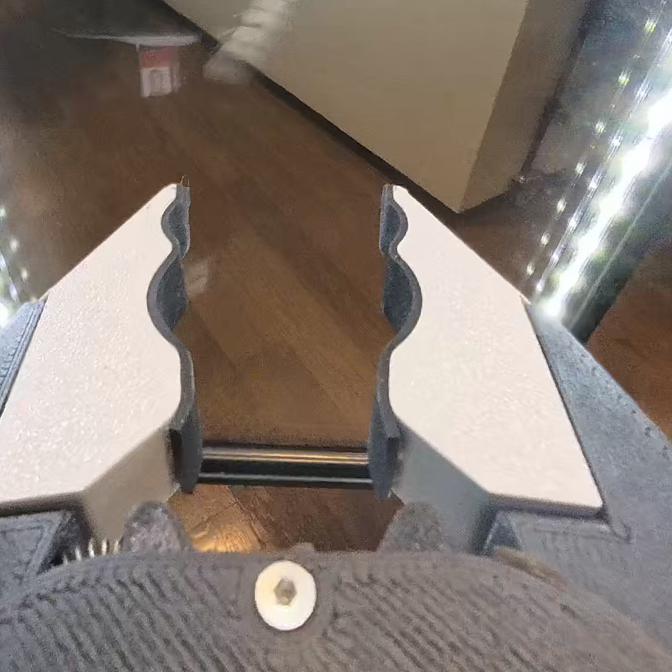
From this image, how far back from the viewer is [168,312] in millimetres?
100

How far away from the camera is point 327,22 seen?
1678 millimetres

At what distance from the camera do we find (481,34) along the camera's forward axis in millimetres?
1259

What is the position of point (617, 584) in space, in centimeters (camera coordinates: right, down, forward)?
(2.9, 2.4, 6.4)

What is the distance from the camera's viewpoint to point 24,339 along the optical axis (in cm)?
8.0

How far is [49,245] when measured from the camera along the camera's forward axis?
1.59m

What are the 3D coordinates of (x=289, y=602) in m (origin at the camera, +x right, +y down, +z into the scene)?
(-0.005, 0.026, 0.059)

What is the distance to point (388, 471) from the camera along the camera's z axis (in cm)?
8.3

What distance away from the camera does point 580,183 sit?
23.95 inches

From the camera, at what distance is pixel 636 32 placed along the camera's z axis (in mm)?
1152

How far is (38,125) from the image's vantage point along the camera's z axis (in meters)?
2.00

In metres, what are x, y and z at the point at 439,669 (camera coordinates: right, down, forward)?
(0.008, 0.028, 0.053)
